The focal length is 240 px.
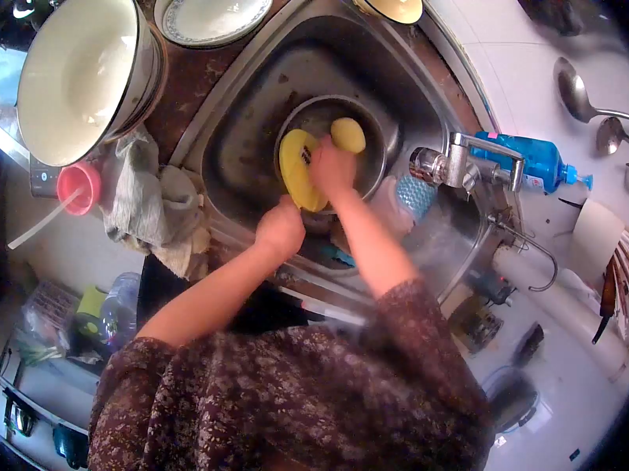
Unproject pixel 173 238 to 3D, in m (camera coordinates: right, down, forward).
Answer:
(-0.178, 0.005, 0.269)

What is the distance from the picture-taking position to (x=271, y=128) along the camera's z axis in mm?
462

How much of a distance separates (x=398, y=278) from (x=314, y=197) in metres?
0.217

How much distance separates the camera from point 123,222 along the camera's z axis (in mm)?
217

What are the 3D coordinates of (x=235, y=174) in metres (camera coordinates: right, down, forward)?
(-0.155, -0.120, 0.445)

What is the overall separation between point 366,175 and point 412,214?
136 mm

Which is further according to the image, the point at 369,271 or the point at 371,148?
the point at 371,148

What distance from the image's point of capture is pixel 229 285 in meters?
0.253

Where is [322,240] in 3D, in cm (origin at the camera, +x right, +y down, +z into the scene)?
(1.7, 1.1, 51.5)

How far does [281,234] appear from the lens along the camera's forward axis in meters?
0.324

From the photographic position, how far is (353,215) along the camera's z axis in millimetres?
390

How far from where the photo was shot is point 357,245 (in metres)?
0.369

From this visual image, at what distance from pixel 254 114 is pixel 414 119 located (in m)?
0.375

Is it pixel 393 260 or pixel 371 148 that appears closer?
pixel 393 260

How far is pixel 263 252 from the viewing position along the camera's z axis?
297 millimetres

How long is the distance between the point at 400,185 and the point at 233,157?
34.0 cm

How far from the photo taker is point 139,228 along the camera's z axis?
0.749 ft

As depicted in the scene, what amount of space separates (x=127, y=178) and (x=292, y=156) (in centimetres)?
27.0

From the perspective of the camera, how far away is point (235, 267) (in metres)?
0.275

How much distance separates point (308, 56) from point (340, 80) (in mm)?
90
